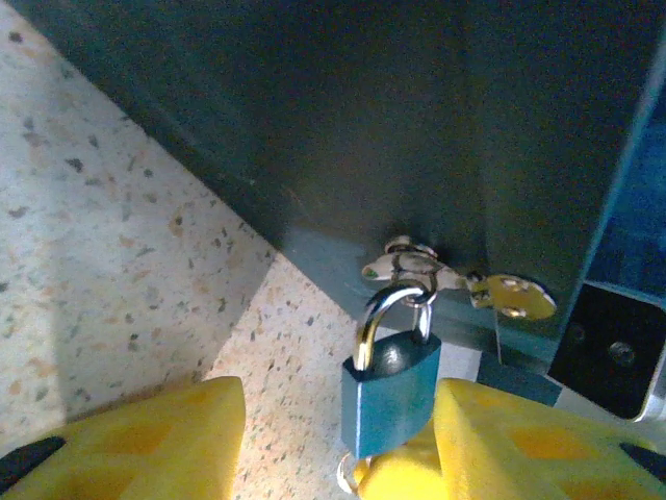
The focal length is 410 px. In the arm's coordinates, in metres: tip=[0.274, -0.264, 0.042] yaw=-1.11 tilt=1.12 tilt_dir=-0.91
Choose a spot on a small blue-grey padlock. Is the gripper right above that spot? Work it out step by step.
Small blue-grey padlock: pixel (390, 395)
Spot straight below the gripper: (232, 363)
Error right in the picture ≈ 0.004 m
Error up in the picture ≈ 0.003 m
Picture right, in the arm's axes = (cos(yaw), sin(yaw)) = (cos(-1.11), sin(-1.11)) = (0.445, -0.896)
Picture up, in the arm's axes = (-sin(yaw), cos(yaw)) = (0.896, 0.445)
Move = error right × picture right + error up × picture up = 0.004 × (0.445, -0.896) + 0.003 × (0.896, 0.445) = (0.004, -0.002) m
Goal = tip + move = (0.274, -0.264) + (0.004, -0.002) = (0.278, -0.266) m
Distance to move = √(0.004² + (-0.002)²) = 0.004 m
Lined up (within 0.02 m)? 0.004 < 0.02, so yes
